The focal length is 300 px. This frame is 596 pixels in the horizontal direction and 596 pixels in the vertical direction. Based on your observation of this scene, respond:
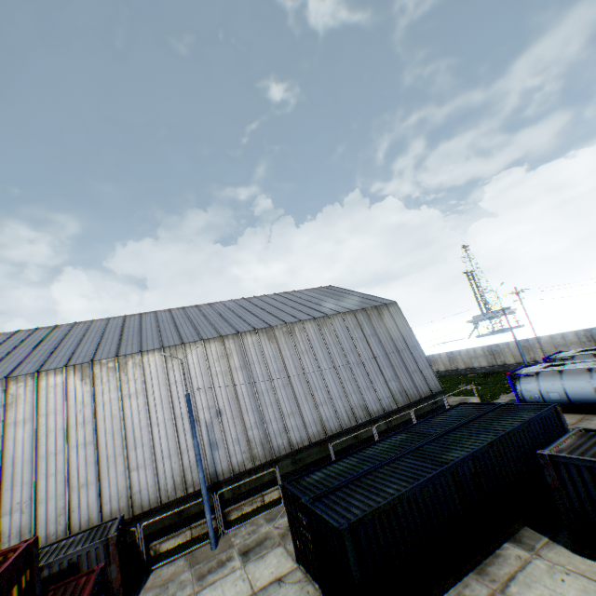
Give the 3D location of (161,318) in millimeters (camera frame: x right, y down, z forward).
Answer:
(-13634, 2094, 29781)

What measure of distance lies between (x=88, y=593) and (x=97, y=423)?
11.7 meters

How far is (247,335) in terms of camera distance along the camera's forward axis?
24.6 meters

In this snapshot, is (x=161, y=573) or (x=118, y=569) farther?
(x=161, y=573)

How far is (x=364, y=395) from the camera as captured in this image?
25.3 meters

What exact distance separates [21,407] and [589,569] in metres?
26.5

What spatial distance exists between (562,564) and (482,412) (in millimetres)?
6975

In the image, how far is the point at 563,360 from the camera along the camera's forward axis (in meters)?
24.2

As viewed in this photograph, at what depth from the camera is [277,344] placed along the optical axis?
982 inches

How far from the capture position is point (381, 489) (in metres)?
10.4

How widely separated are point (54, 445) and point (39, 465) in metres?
1.05

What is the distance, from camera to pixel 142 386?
66.5 feet

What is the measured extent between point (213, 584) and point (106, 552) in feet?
15.0

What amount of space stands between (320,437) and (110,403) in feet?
47.9

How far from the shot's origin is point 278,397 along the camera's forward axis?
22.9m

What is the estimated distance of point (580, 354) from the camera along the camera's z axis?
23.0 metres

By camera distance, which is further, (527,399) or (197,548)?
(527,399)

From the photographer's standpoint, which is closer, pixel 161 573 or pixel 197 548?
pixel 161 573

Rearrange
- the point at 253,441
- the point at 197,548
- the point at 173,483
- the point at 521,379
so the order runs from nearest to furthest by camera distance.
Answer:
1. the point at 197,548
2. the point at 173,483
3. the point at 253,441
4. the point at 521,379

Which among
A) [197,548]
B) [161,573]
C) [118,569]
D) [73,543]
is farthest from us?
[197,548]

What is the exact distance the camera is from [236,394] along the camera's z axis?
71.6 ft

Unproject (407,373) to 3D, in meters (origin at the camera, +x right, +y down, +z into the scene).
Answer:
(10.20, 7.08, 27.78)

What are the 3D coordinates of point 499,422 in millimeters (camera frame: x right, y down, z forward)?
(9250, 5704, 13672)
